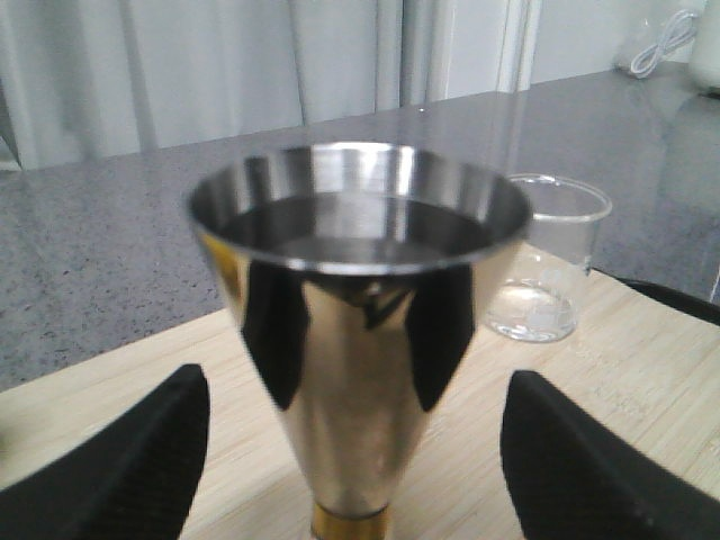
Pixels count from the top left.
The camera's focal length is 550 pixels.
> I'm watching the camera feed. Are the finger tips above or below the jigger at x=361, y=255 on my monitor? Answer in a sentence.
In the shot, the finger tips are below the jigger at x=361, y=255.
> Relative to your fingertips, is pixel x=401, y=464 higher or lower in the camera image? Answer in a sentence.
Pixel x=401, y=464 is lower in the camera image.
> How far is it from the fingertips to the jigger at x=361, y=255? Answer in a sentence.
The distance separating the jigger at x=361, y=255 from the fingertips is 3.9 cm.
